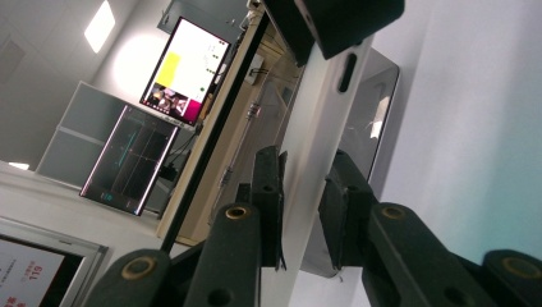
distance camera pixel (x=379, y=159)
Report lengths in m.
0.253 metres.

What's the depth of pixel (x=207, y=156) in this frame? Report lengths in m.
1.138 metres.

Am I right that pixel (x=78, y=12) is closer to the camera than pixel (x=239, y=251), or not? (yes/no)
No.

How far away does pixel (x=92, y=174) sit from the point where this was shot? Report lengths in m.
1.652 metres.

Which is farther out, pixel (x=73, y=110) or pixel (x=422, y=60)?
Pixel (x=73, y=110).

